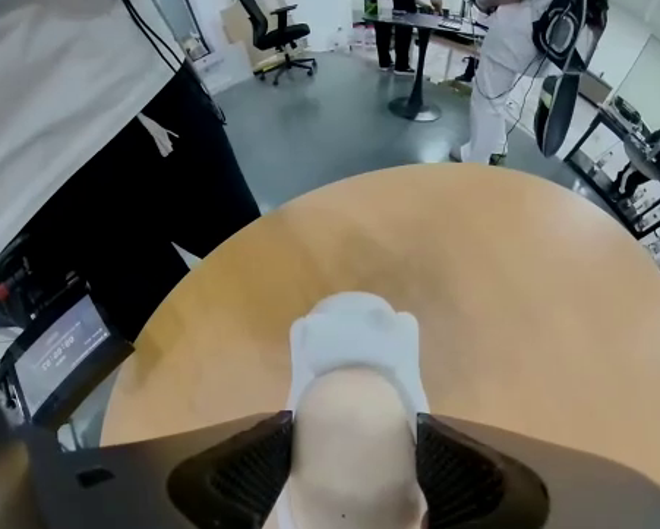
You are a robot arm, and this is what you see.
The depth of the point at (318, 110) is 1.69 m.
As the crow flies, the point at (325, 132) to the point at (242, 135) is 0.73 m.
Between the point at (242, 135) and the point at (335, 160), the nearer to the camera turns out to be the point at (335, 160).
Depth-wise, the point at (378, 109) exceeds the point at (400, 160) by 0.33 m.
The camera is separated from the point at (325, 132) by 1.50 m.
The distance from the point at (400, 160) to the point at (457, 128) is 0.60 m.
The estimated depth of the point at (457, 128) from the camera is 1.33 m.
